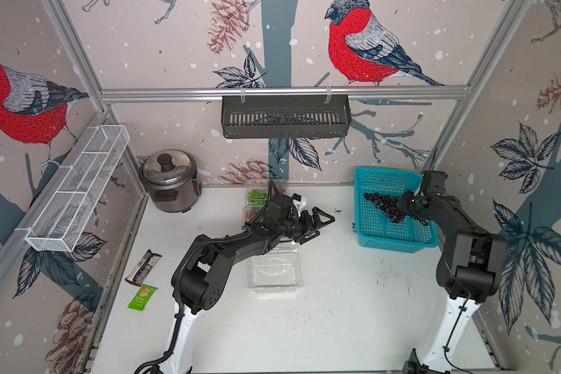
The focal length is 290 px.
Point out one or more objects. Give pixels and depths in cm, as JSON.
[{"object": "black hanging wire basket", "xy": [244, 116], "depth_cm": 95.7}, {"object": "silver rice cooker", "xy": [171, 179], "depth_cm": 101.4}, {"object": "white wire mesh shelf", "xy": [100, 151], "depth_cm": 91.2}, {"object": "brown snack packet", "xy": [142, 269], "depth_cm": 97.2}, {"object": "green snack packet", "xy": [139, 301], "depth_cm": 90.6}]
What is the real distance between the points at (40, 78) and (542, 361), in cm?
141.6
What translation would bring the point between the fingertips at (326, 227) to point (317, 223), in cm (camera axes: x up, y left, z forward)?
1.8, 4.6, -9.5
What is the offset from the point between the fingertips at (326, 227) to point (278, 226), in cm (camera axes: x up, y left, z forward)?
1.2, 15.9, -12.4
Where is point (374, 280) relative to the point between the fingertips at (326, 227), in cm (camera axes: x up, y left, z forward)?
-17.7, -16.5, 2.8
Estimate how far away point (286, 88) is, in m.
0.97
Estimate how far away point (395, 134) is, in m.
1.11
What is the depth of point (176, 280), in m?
0.58
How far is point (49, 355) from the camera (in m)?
0.75
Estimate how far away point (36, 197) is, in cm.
71.2
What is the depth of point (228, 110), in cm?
96.4
